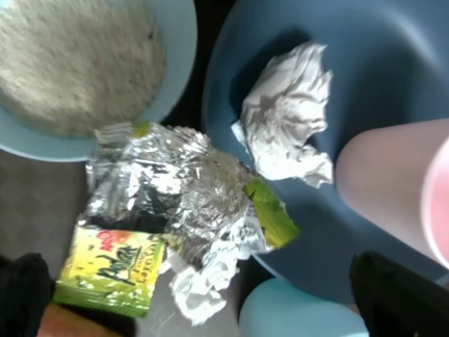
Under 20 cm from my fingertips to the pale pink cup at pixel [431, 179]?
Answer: yes
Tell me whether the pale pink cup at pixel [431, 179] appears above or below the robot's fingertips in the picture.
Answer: above
